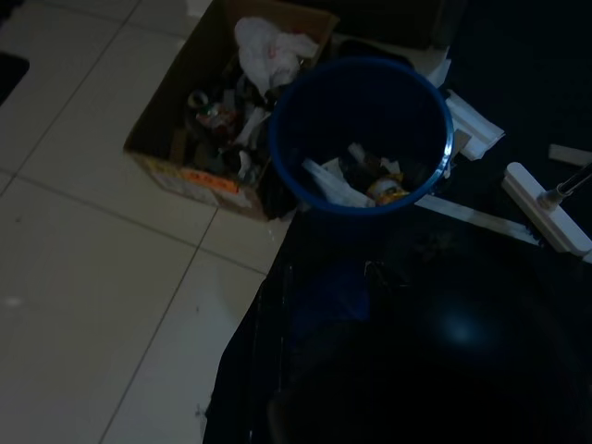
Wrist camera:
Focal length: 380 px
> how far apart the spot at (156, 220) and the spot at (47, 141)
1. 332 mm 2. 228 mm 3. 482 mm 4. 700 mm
1. 332 mm
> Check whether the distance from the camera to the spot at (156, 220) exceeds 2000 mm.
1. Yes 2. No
2. No
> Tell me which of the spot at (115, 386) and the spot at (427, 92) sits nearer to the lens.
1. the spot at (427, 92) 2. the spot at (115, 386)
1. the spot at (427, 92)
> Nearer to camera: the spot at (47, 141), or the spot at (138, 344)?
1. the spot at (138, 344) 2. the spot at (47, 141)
1. the spot at (138, 344)
